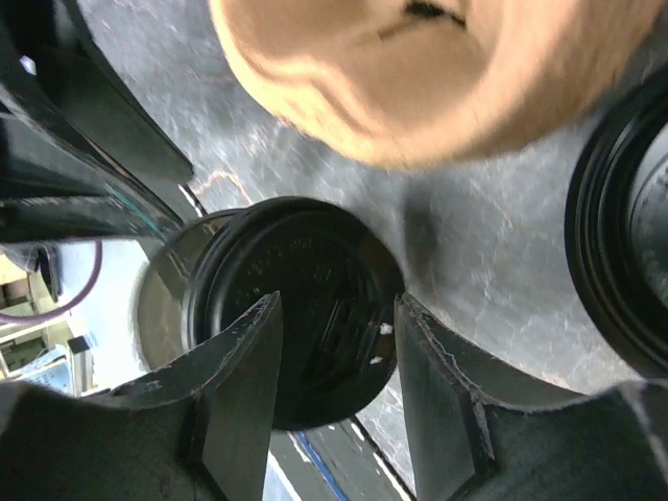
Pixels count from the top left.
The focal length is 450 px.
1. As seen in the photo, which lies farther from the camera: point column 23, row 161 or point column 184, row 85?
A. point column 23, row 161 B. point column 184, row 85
B.
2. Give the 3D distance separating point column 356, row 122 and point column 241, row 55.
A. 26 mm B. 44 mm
B.
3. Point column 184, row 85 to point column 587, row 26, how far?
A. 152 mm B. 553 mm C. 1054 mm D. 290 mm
D.
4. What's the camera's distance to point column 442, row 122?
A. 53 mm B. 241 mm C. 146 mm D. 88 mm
D.
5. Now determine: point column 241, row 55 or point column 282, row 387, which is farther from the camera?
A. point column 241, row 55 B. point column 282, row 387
B.
